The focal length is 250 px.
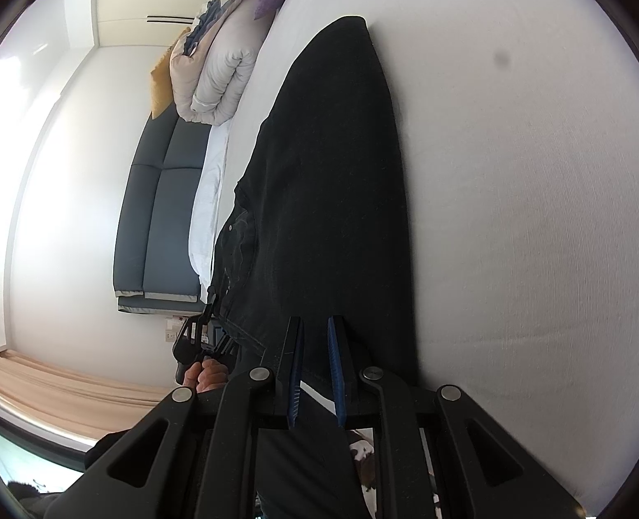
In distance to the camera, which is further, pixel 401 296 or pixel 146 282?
pixel 146 282

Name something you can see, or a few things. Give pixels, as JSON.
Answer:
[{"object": "full leg", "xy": [335, 159]}]

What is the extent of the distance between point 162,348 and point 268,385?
1970mm

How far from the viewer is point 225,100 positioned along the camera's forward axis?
103.6 centimetres

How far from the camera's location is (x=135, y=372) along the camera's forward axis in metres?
1.427

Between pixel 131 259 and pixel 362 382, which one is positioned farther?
pixel 131 259

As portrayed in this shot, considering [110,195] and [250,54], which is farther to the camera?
[110,195]

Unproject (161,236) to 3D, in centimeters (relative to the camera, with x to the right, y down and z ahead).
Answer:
(-109.9, -17.0, 151.5)

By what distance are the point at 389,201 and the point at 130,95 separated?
2.806 m

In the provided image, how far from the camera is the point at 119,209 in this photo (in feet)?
4.936

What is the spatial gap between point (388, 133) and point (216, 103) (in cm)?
131.2

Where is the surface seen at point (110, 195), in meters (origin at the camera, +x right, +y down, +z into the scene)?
(-1.674, -0.527, 1.470)

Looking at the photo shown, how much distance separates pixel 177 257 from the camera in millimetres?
1543

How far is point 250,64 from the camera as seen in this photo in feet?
2.544

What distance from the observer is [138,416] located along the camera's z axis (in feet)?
3.407

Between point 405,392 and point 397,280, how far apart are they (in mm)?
57

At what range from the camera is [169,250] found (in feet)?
5.009

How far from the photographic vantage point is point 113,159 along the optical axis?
1479 millimetres
